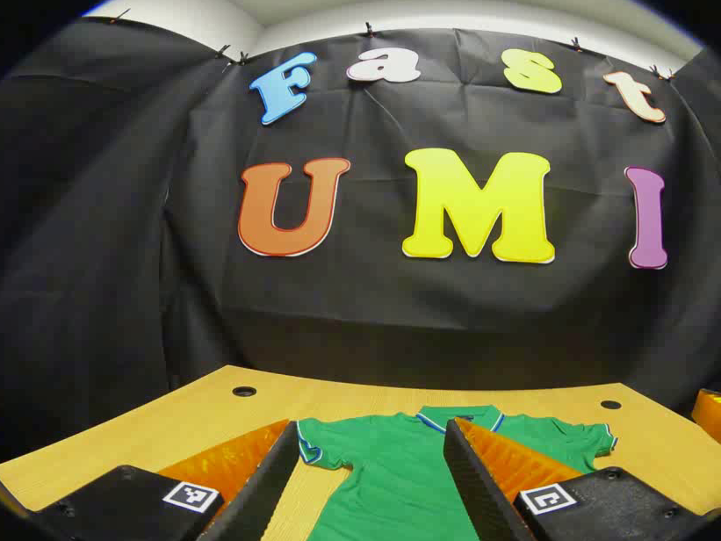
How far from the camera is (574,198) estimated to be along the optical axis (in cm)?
50.0

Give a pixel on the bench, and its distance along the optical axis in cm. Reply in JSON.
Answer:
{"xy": [207, 414], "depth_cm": 39.1}

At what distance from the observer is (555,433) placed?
30.4 centimetres

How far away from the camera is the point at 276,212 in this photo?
64.4 centimetres

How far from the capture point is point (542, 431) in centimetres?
31.8

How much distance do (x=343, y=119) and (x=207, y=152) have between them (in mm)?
391

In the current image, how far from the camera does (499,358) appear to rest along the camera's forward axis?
21.06 inches

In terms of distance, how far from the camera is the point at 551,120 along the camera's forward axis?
520 mm

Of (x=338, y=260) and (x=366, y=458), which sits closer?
(x=366, y=458)

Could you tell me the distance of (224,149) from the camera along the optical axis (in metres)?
0.65

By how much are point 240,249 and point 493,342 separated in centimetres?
64.2

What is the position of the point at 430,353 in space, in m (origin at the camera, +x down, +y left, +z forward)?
(0.201, -0.149, 0.563)

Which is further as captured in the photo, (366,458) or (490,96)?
(490,96)

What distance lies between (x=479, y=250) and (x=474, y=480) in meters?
0.54

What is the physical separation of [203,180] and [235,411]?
647mm

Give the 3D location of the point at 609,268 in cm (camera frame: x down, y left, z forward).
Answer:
(-1.8, -59.0, 47.8)

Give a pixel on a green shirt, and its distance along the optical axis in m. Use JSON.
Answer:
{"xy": [392, 494], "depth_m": 0.232}

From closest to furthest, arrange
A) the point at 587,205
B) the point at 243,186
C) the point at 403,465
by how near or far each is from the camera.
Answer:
the point at 403,465, the point at 587,205, the point at 243,186

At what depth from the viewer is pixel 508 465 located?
0.230 ft
